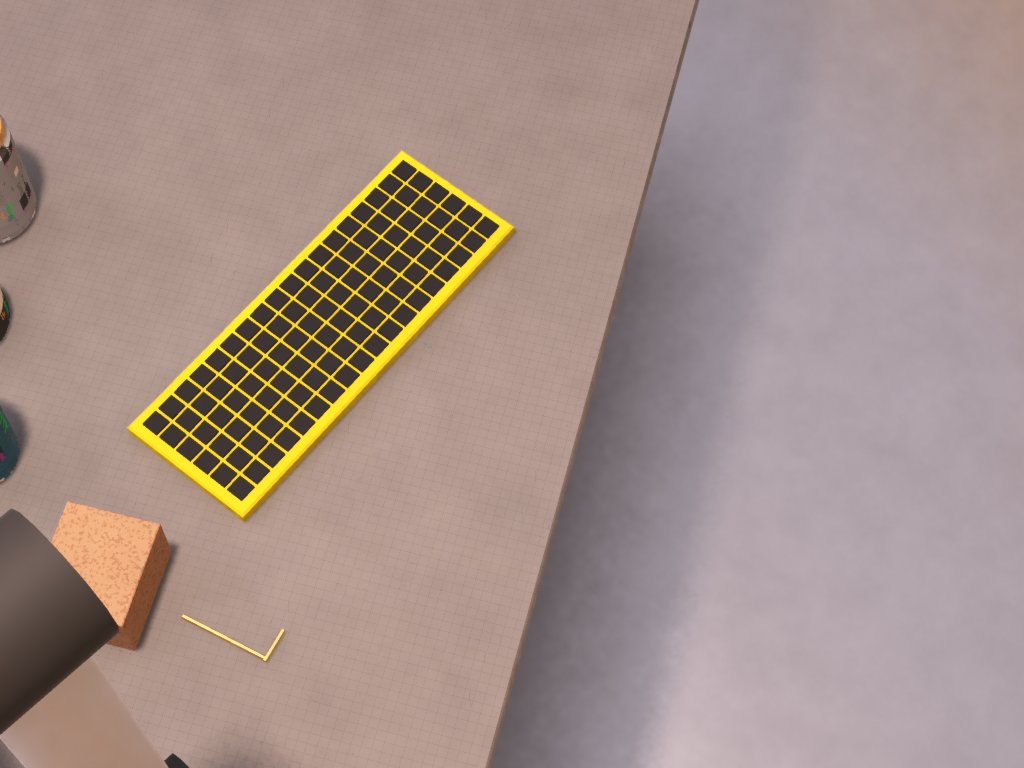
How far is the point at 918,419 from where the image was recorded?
2.23m

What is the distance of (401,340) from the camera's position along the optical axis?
155.9 centimetres

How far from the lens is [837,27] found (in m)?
2.50

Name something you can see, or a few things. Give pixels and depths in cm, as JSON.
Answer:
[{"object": "keyboard", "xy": [320, 335], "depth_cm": 155.6}, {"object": "box", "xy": [115, 563], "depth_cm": 141.4}]

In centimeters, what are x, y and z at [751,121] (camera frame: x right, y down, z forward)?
(32.0, -35.1, 243.1)

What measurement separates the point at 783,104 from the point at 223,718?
4.406ft

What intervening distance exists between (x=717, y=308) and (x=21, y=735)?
4.734 ft

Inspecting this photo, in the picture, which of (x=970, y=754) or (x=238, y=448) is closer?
(x=238, y=448)

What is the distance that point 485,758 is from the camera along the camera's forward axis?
1.41 metres

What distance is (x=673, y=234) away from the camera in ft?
7.71

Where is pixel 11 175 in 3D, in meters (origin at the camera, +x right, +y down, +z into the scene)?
(-0.427, -0.178, 1.550)

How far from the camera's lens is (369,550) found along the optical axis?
1.49 metres

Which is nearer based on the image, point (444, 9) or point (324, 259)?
point (324, 259)

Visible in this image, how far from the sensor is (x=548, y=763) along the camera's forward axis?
2031 mm

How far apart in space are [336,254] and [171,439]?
22.3 centimetres

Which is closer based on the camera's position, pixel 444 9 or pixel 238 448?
pixel 238 448

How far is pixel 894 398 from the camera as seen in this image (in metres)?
2.25

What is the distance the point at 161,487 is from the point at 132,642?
0.14 meters
